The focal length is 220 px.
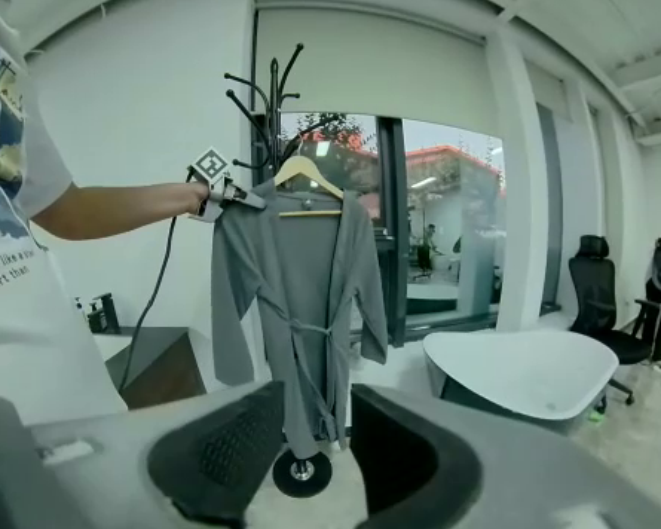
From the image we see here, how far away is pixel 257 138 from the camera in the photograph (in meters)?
0.972

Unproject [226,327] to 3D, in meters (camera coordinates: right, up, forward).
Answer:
(-0.253, -0.154, 0.503)

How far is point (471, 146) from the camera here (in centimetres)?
125.6

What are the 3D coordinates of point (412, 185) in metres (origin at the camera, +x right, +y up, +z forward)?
(0.481, 0.467, 1.251)

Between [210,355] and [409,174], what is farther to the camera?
[409,174]

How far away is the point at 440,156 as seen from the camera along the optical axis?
4.079ft

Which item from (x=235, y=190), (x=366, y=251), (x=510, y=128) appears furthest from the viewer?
(x=510, y=128)

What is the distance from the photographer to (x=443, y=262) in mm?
1388

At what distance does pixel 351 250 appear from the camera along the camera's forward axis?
66.5cm

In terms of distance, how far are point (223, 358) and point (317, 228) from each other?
0.433 meters

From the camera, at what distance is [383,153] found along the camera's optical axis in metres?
1.153

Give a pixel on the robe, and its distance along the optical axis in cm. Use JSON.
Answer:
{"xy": [294, 291], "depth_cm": 61.8}

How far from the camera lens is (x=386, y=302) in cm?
136.8

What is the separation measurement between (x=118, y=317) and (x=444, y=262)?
185.4 centimetres

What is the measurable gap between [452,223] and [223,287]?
1.371 m

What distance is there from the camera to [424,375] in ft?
3.449

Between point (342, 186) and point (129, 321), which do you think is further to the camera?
point (342, 186)

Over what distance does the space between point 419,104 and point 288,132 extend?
0.742 m
